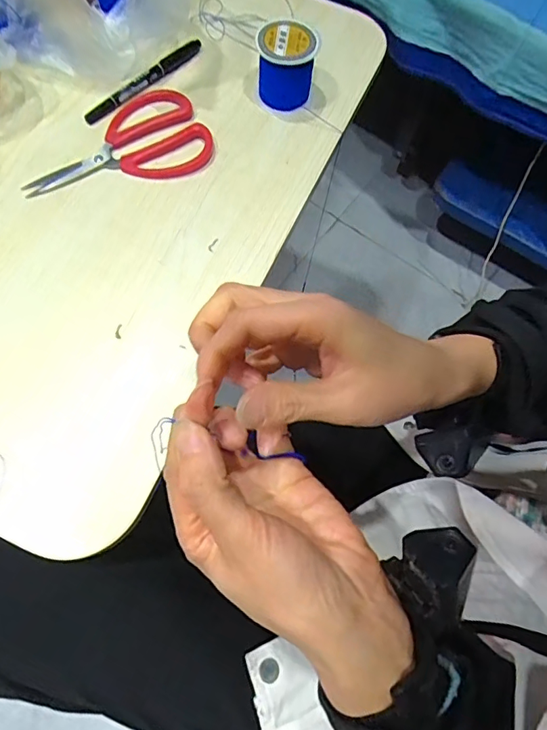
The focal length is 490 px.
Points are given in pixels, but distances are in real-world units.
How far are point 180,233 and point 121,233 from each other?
49mm

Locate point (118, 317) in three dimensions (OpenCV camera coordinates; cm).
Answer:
(-12.0, -3.7, 37.9)

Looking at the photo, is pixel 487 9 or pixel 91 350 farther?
pixel 487 9

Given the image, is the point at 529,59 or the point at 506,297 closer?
the point at 506,297

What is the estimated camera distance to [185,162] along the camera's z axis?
1.413 ft

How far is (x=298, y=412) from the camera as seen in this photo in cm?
22.0

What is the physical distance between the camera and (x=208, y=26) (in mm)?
504

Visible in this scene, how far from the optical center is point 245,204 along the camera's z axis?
427mm

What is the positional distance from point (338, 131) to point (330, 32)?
123 millimetres

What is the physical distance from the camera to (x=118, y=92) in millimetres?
449

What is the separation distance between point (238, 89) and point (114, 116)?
12.3 cm

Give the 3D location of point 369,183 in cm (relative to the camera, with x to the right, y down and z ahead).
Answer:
(20.3, -38.0, 102.9)

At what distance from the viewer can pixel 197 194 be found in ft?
1.39

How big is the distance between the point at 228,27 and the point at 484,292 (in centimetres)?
69.6

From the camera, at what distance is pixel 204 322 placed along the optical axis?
0.24 m

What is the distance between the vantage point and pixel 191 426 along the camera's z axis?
20.3cm

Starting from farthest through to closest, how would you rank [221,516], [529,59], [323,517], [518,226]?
[518,226] → [529,59] → [323,517] → [221,516]

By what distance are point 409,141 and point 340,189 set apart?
17.1 centimetres

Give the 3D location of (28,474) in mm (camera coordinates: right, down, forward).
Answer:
(-165, 74, 330)

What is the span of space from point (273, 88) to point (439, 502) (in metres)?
0.38

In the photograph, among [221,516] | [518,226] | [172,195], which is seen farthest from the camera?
[518,226]

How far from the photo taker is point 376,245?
1.01 metres

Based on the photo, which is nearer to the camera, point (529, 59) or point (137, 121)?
point (137, 121)
